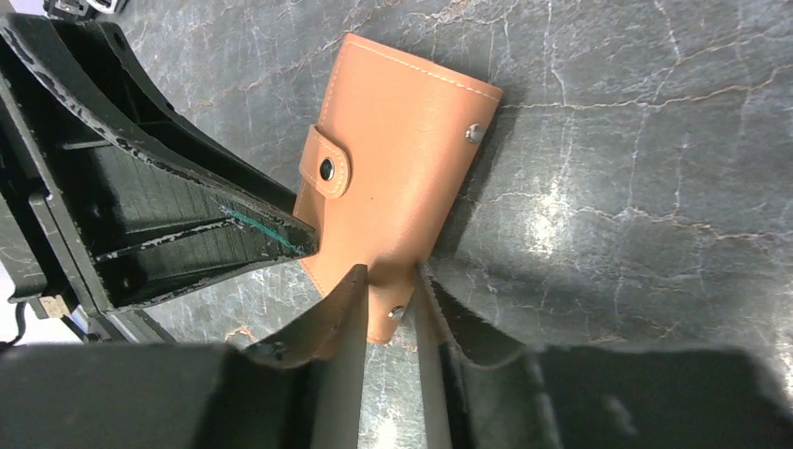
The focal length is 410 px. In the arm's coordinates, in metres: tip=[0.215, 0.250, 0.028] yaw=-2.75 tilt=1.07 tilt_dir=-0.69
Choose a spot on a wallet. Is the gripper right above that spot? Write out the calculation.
Wallet: at (406, 116)
Where the gripper would land: (391, 272)
Error right in the image ≈ 0.014 m
Error up in the image ≈ 0.054 m
Image right, in the arm's axes = (cos(yaw), sin(yaw)) = (cos(-2.75), sin(-2.75)) = (-0.924, -0.382)
Image up, in the arm's axes = (-sin(yaw), cos(yaw)) = (0.382, -0.924)
Move = error right × image right + error up × image up = 0.014 × (-0.924, -0.382) + 0.054 × (0.382, -0.924) = (0.008, -0.055) m
Target = tip + move = (0.215, 0.250) + (0.008, -0.055) = (0.223, 0.195) m
Length of the move = √(0.008² + (-0.055)²) = 0.056 m
Lined up (within 0.02 m)? 0.056 ≥ 0.02, so no
